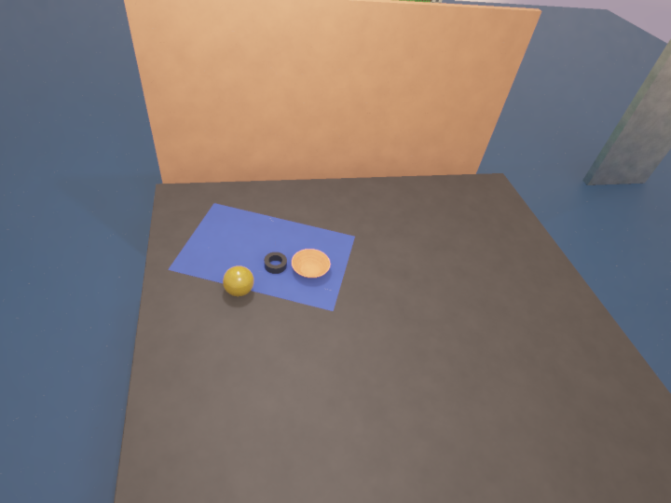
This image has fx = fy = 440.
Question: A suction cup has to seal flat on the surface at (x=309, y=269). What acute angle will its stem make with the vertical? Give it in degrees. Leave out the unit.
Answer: 0

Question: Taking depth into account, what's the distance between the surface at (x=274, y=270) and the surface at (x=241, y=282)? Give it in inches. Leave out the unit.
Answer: 4

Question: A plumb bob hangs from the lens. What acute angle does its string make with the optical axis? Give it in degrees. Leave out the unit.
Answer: 45

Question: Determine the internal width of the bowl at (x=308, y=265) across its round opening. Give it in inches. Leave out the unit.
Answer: 3

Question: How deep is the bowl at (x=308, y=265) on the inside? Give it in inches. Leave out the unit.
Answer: 1

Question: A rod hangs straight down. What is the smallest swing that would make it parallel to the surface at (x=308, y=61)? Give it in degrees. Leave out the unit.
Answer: 0

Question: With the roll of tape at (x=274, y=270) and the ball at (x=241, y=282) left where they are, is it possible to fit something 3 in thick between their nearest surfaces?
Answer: Nope

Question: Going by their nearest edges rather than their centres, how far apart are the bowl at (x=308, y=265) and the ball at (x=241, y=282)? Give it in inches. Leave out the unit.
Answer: 4

